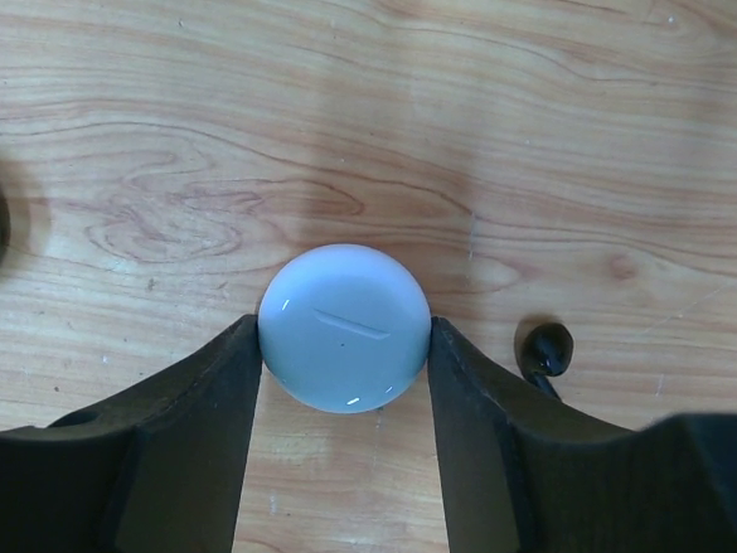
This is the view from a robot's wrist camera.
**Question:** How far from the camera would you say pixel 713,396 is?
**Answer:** It's about 6.4in away.

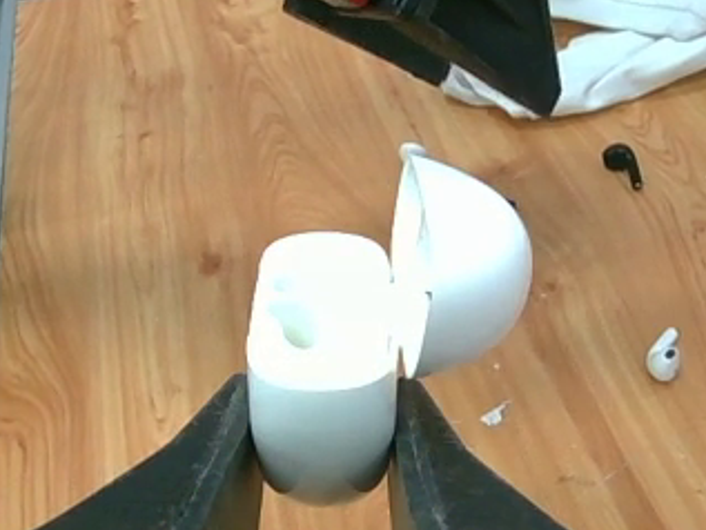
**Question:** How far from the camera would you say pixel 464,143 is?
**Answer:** It's about 20.4in away.

